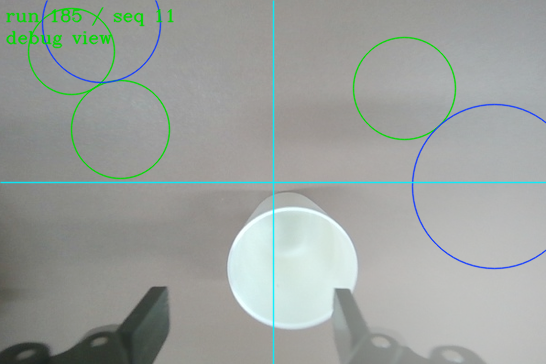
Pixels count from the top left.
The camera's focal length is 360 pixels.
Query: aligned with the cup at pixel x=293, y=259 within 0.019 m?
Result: No.
